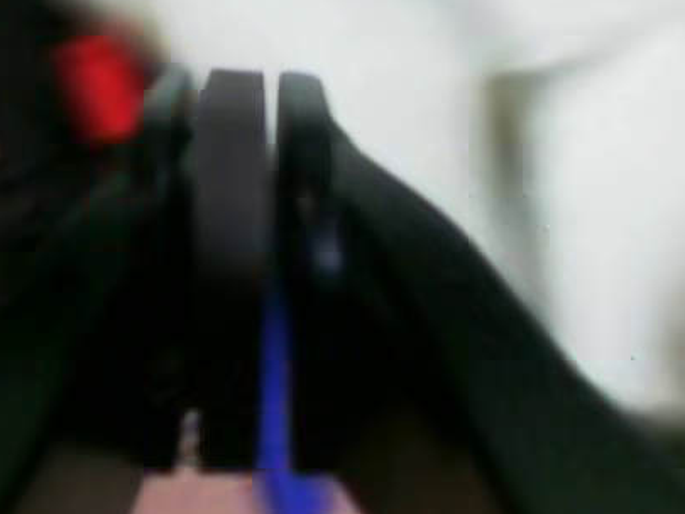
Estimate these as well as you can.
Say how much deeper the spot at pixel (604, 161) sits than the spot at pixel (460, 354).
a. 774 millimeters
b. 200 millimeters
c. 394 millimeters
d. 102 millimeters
d

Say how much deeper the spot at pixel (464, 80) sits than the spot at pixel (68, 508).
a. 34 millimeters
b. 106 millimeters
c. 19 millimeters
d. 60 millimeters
b

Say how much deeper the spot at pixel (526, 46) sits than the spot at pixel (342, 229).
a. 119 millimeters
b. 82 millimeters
b

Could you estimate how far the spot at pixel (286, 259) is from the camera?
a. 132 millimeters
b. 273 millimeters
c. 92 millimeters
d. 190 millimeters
c

